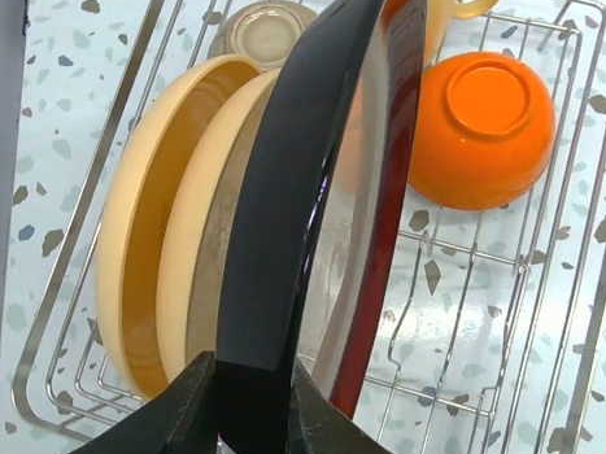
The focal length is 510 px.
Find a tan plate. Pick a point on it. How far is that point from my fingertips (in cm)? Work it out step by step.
Where the fingertips would meet: at (250, 362), depth: about 14.8 cm
Tan plate: at (161, 144), depth: about 21.1 cm
Forward = object depth - fingertip depth = 21.1 - 14.8 = 6.3 cm
Right of the fingertips: about -4.1 cm
Down from the fingertips: about -8.1 cm
Total distance = sqrt(forward^2 + right^2 + down^2) = sqrt(6.3^2 + (-4.1)^2 + (-8.1)^2) = 11.1 cm
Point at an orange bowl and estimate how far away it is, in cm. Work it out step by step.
Pixel: (484, 135)
Opposite edges: (474, 208), (496, 53)
Size in the image = sqrt((496 - 474)^2 + (208 - 53)^2) = 157 px
Physical size: about 10.2 cm
Depth = focal length * physical size / size in the image = 510 * 10.2 / 157 = 33.1 cm
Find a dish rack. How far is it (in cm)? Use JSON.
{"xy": [458, 371], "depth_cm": 37.5}
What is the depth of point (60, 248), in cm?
42.3
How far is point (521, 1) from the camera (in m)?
0.42
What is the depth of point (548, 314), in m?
0.38
